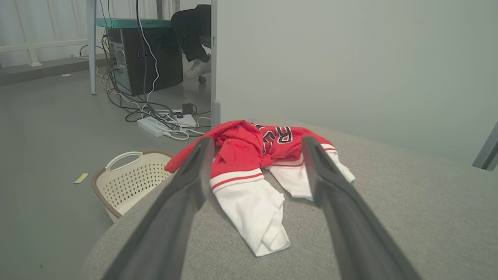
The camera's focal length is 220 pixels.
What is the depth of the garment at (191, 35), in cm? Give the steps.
Real span: about 40.2 cm
Opposite edges: (191, 9), (191, 60)
Span in pixels = 60 - 9 = 51 px
Depth = focal length * real span / span in pixels = 220 * 40.2 / 51 = 173.4 cm
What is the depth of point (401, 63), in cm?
67.0
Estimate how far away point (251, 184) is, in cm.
29.5
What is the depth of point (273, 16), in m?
0.771
